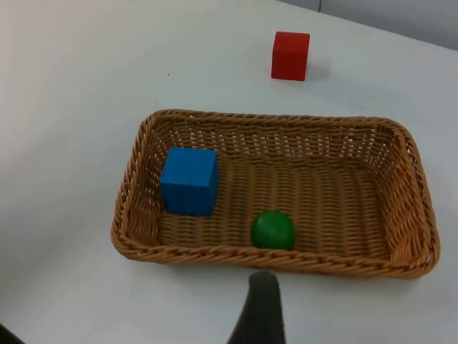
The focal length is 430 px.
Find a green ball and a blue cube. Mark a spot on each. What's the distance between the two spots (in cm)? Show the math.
Green ball: pixel (272, 229), depth ≈ 40.7 cm
Blue cube: pixel (189, 181), depth ≈ 42.7 cm
Difference in the image plane ≈ 9.1 cm
Depth difference = 42.7 - 40.7 = 2.0 cm
Straight-line distance = √(difference in the image plane² + depth difference²) = √(9.1² + 2.0²) = 9.3 cm
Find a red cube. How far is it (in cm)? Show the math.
Location: (291, 54)
Edges: (287, 80), (292, 32)
Span in the image = √((292 - 287)² + (80 - 32)²) = 48 px
Real span ≈ 6.7 cm
Distance = focal length · real span / span in the image = 430 · 6.7 / 48 = 60.0 cm
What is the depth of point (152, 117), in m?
0.497
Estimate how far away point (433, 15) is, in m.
0.703
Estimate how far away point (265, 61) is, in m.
0.678
